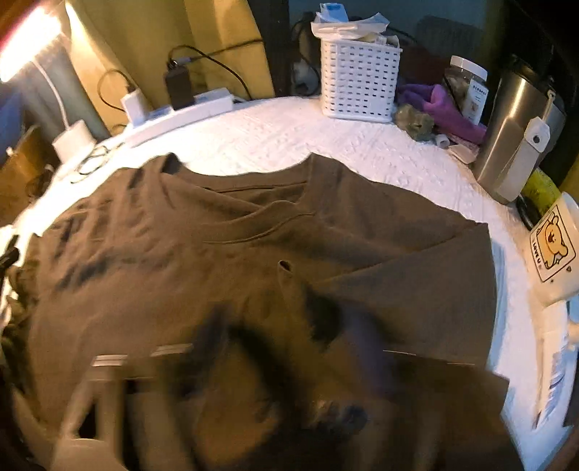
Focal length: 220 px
What's the depth to the white basket @ (x=358, y=83)? Give it in cm. Digits only. 20.8
How much distance separates the camera from point (x=123, y=329)? Give it in cm. Digits only. 11.8
Which one is less deep in the scene, point (x=132, y=318) or point (x=287, y=144)? point (x=132, y=318)
Between point (x=299, y=306) and point (x=126, y=276), which is further from where the shot was taken? point (x=126, y=276)
Tell me the distance between the camera and point (x=447, y=236). Give it in cm. Digits only. 13.2
Point (x=266, y=306) — depth? Give it in cm. Digits only. 12.7
Give an estimate of the distance between point (x=126, y=276) and the white basket @ (x=358, y=83). Give it in cm. Digits only. 31.4
